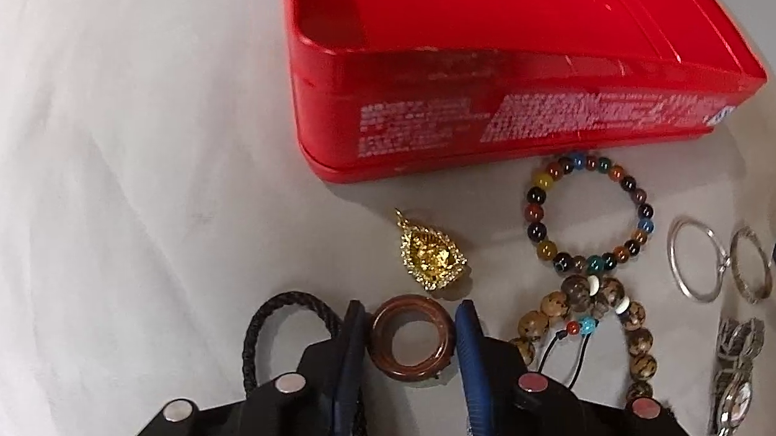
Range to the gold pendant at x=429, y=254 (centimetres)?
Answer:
Roughly 11.9 centimetres from the viewpoint.
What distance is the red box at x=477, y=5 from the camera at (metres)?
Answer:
0.176 metres from the camera.
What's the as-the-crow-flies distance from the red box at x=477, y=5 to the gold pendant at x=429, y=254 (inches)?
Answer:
approx 5.4 inches
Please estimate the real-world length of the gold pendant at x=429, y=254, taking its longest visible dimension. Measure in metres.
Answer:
It measures roughly 0.026 metres.
